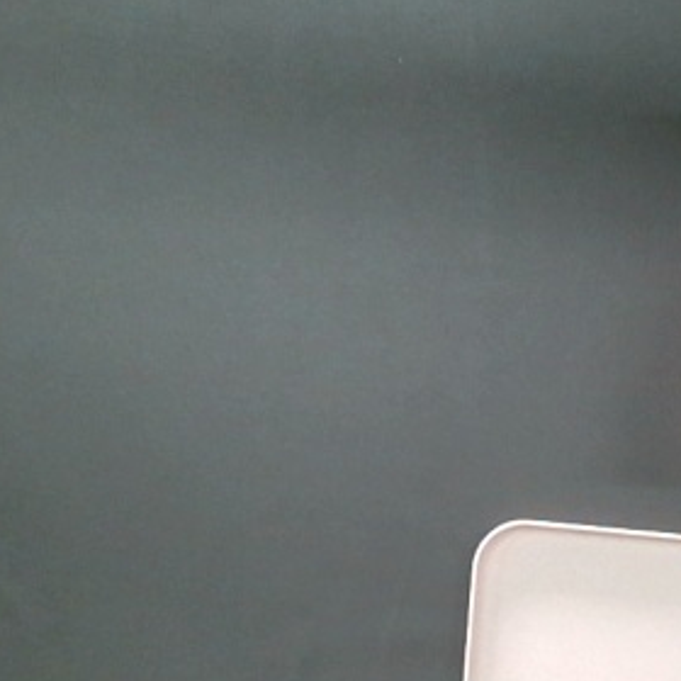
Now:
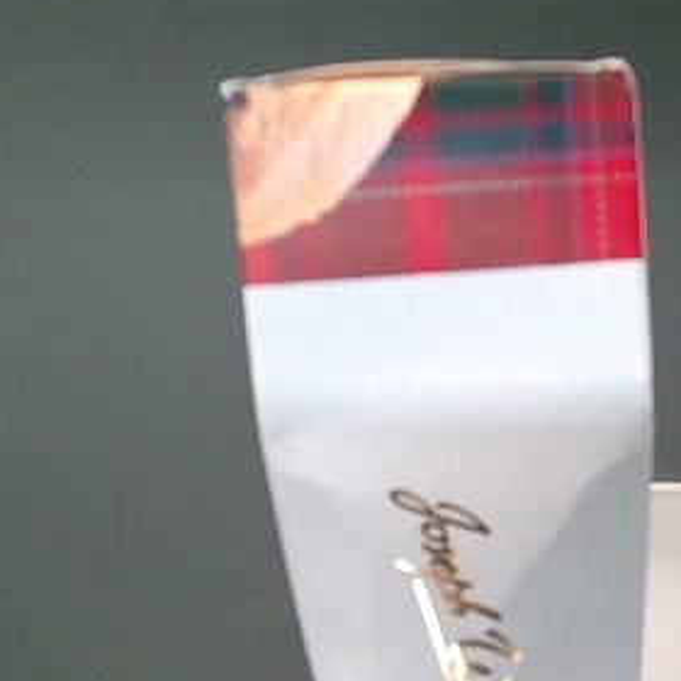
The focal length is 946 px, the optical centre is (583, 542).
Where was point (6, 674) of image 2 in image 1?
[37, 676]
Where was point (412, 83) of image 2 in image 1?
moved
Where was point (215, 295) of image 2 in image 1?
[308, 328]
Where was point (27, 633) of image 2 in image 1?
[68, 636]
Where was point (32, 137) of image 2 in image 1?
[163, 175]
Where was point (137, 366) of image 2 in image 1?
[224, 385]
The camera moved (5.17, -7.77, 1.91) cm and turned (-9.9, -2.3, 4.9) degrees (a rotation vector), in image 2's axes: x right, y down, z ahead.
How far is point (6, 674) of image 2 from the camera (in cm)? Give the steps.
Same point in image 1: (37, 676)
Lens distortion: small
With the camera's turn undone = (37, 676) rotated by (9.9, 2.3, -4.9) degrees = (99, 554)
Parallax in y = 554 - 674 = -120 px
Pixels from centre = 554 - 542 = 12 px
Depth = (focal length · move down - pixels from centre · move ahead) / parallax = (946 · (-7.77) - 12 · 1.91) / (-120) = (-7350.42 - 22.92) / (-120) = -7373.34 / (-120) = 61.4 cm
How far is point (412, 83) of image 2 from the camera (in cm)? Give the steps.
Same point in image 1: it moved, so can't triangulate
Depth ≈ 9.3 cm
